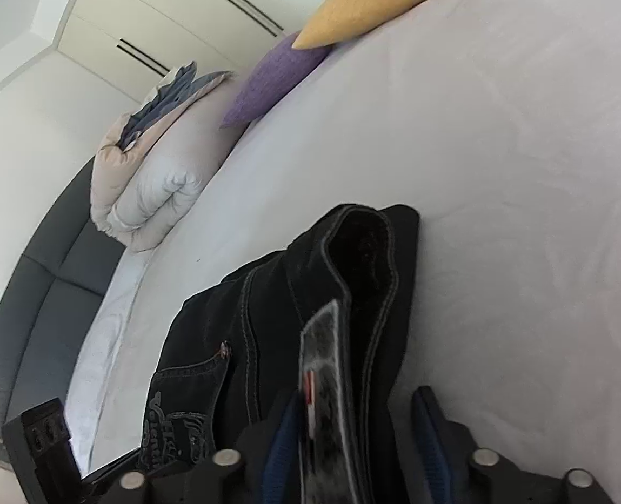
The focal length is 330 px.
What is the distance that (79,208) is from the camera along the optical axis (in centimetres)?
192.8

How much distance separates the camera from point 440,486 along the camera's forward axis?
6.3cm

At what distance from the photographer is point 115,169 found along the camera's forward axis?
40.98 inches

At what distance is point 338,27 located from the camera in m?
0.79

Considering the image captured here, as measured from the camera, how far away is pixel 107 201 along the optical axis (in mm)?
1174

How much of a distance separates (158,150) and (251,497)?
1.17m

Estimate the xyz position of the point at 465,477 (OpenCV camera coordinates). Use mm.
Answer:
(37, 54, 61)

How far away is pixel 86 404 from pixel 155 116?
1.17 meters

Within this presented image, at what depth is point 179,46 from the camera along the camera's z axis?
8.479ft

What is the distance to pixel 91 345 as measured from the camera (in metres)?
1.30

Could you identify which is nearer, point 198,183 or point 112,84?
point 198,183

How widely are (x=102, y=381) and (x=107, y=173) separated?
810 mm

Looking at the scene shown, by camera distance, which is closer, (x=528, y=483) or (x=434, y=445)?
(x=528, y=483)

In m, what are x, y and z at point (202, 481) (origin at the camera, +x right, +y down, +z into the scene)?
(-0.028, 0.053, 0.063)

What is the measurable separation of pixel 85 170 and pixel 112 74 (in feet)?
4.92

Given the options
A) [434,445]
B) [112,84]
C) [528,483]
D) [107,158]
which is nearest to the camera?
[528,483]

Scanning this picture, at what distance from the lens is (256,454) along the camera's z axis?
0.08 m

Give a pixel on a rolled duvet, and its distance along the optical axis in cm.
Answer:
(147, 188), 107.0 cm
